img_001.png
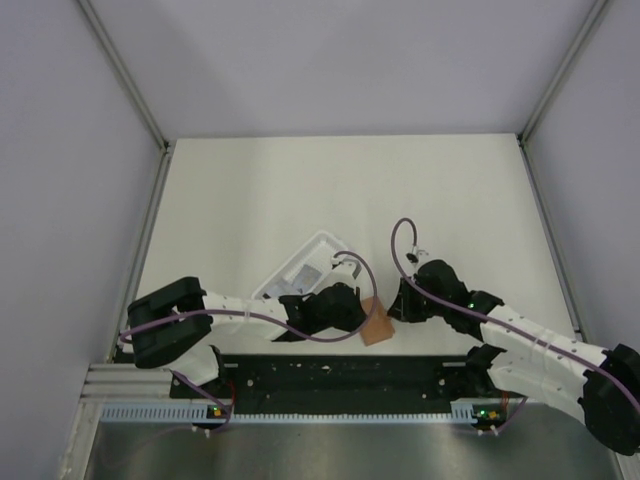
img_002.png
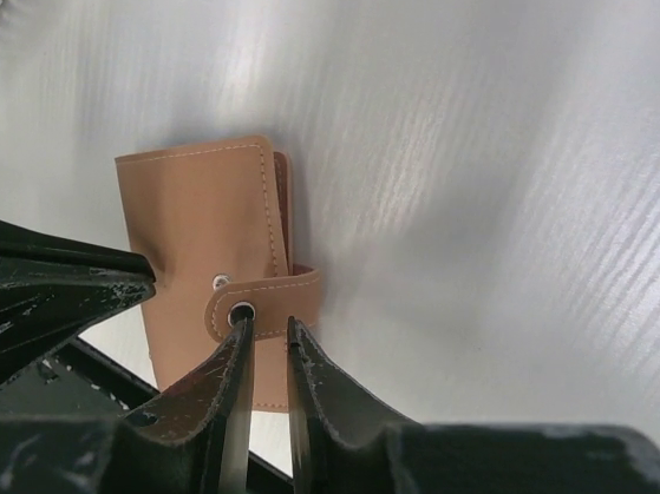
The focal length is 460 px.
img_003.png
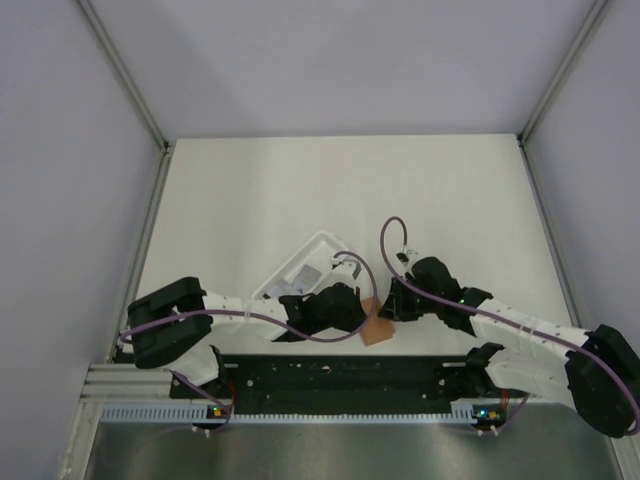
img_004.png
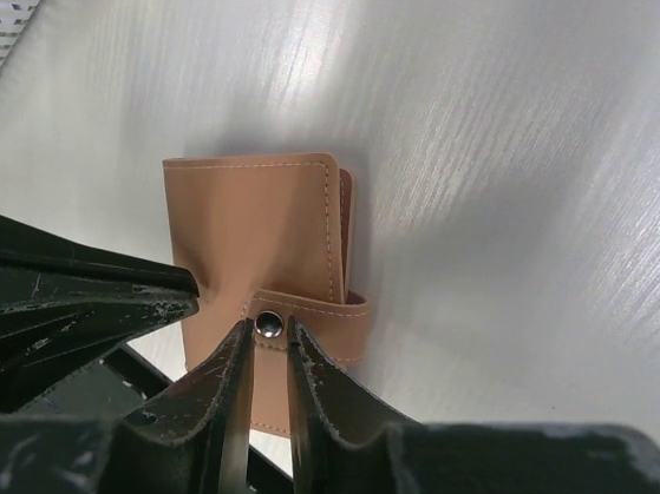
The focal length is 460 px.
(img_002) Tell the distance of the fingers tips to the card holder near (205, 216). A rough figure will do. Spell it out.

five centimetres

